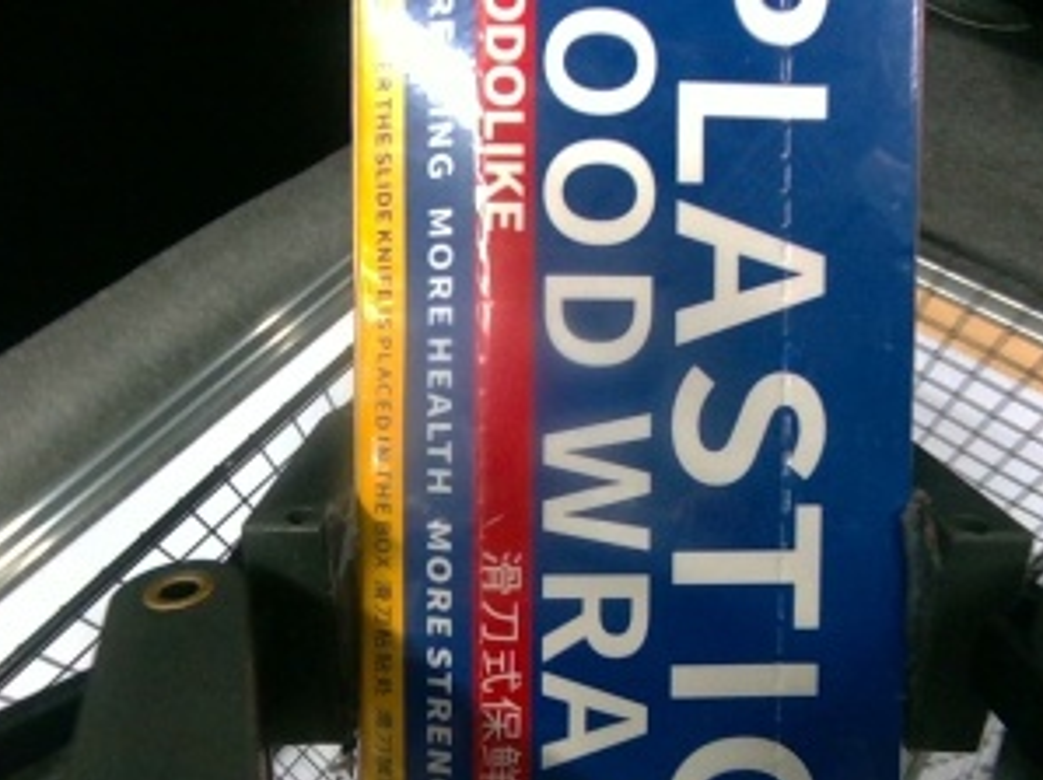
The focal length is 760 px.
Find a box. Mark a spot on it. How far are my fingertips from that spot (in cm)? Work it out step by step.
Where the fingertips would meet: at (580, 463), depth ~ 11.2 cm
Box: at (638, 166), depth ~ 6.0 cm
Ahead = object depth - fingertip depth = 6.0 - 11.2 = -5.2 cm
Right of the fingertips ~ 0.1 cm
Down from the fingertips ~ -2.7 cm
Straight-line distance = sqrt(ahead**2 + right**2 + down**2) = sqrt((-5.2)**2 + 0.1**2 + (-2.7)**2) = 5.9 cm
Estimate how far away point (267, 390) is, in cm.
42.2
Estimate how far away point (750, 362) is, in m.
0.061
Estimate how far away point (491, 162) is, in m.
0.060
